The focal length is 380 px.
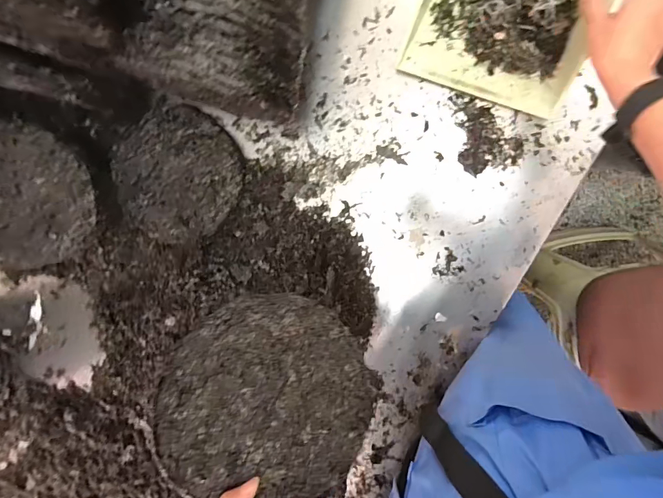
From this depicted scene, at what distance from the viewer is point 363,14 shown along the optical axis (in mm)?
527

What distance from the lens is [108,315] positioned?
0.653m

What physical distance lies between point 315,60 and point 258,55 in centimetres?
18.1

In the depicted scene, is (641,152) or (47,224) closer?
(641,152)

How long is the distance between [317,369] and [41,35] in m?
0.453

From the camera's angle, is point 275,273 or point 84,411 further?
point 84,411

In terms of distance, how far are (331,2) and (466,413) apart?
56.4 cm

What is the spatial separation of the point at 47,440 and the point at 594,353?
1.027 metres

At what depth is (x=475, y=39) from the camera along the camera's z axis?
494mm

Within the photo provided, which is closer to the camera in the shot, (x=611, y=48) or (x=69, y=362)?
(x=611, y=48)

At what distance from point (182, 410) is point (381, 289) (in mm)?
319

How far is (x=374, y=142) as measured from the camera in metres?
0.552

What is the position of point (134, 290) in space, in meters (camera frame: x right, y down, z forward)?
(-0.315, 0.067, 0.638)

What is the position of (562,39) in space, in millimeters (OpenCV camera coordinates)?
(302, -273, 470)

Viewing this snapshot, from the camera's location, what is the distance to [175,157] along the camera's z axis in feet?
1.951

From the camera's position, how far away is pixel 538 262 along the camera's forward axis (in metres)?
0.925

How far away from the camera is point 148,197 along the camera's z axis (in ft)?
2.008

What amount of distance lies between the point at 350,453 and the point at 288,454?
57 mm

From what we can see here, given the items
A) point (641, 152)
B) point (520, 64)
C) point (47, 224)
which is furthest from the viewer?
point (47, 224)

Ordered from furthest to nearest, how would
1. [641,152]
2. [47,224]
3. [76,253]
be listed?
[76,253] → [47,224] → [641,152]

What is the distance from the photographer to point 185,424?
0.364 m

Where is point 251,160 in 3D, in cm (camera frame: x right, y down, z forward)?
(-12.0, -13.6, 58.9)

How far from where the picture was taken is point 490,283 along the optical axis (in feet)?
1.788
